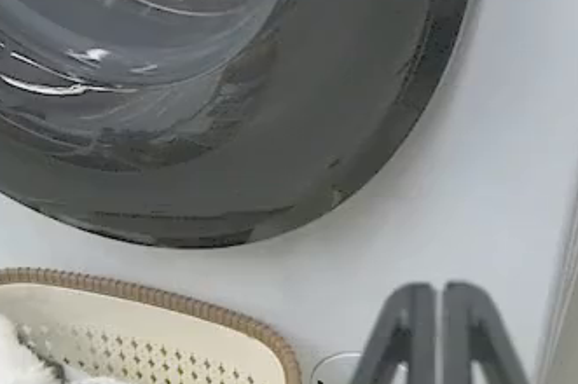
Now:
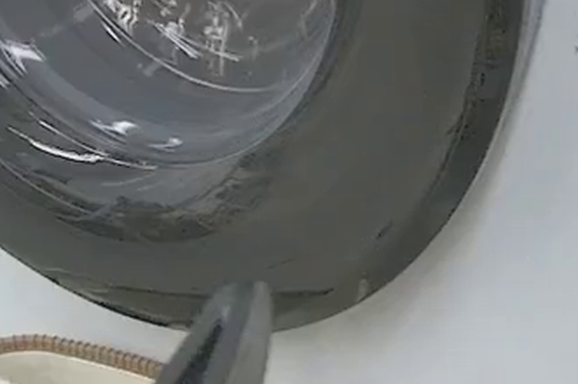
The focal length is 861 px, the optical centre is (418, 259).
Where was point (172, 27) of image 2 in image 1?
out of view
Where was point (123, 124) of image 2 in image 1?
[96, 52]
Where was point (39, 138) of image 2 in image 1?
[12, 73]
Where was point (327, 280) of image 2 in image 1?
[305, 186]
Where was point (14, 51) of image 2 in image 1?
out of view
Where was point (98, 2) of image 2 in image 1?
out of view
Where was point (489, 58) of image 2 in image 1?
out of view
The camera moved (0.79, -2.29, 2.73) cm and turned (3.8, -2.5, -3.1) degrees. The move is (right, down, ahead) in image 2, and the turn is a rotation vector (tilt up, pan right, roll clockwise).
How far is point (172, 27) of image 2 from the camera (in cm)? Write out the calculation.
Match in image 1: out of view, so can't triangulate
Depth by eye ~ 52.1 cm
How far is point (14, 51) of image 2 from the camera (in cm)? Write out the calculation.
Match in image 1: out of view, so can't triangulate
Depth by eye ~ 55.3 cm
